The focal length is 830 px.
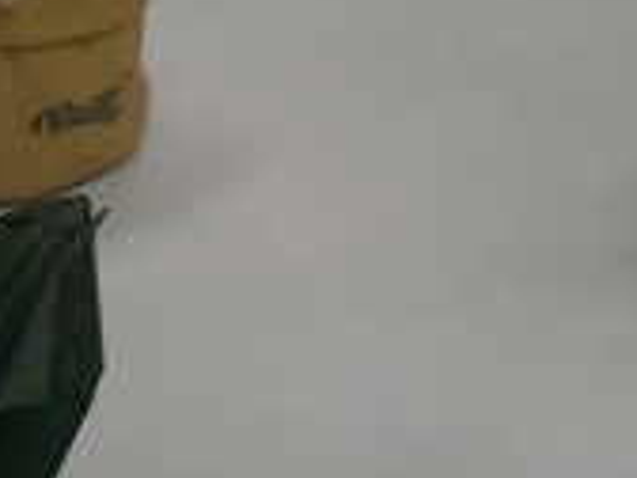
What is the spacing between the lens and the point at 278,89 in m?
0.366

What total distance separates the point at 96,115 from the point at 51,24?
0.126 feet

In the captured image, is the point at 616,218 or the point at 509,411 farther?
the point at 616,218

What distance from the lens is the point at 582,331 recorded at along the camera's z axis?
275 mm

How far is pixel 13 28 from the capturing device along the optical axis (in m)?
0.238

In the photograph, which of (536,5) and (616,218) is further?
(536,5)

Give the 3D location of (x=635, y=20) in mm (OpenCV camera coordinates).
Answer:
(187, -129, 485)

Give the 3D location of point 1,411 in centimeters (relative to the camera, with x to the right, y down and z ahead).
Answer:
(-2.8, 1.5, 7.2)

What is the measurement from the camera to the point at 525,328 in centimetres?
27.2

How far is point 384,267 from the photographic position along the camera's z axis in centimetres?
28.5

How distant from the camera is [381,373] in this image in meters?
0.247

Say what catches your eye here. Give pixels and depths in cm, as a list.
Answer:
- cup [28, 70]: 24.8 cm

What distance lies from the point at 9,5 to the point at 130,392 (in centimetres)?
11.5

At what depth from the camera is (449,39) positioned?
1.413ft

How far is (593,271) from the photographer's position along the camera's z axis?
300mm

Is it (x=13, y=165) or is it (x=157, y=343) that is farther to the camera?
(x=13, y=165)

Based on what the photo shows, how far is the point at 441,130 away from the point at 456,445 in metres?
0.165

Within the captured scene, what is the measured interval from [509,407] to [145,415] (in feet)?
0.345
